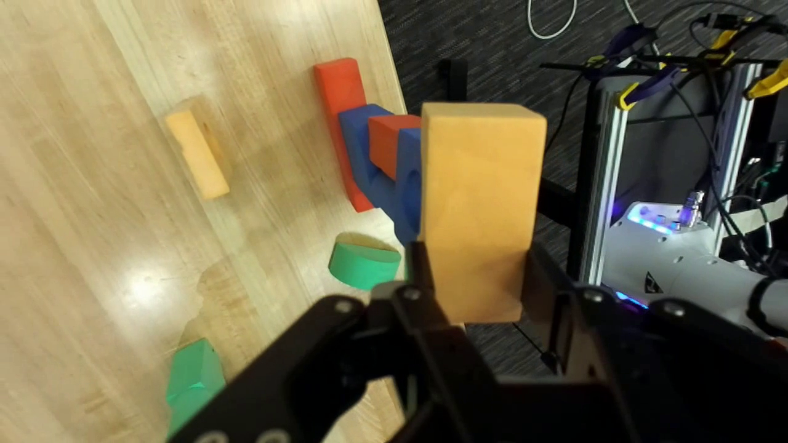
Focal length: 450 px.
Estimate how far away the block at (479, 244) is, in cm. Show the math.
True size: about 8.5 cm
Endpoints: (477, 323), (484, 103)
Size in pixels = sqrt((484 - 477)^2 + (323 - 103)^2) = 220 px
Distance from the camera = focal length * true size / size in pixels = 450 * 8.5 / 220 = 17.4 cm
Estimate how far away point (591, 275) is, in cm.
79.6
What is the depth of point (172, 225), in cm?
46.5
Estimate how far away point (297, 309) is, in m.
0.54
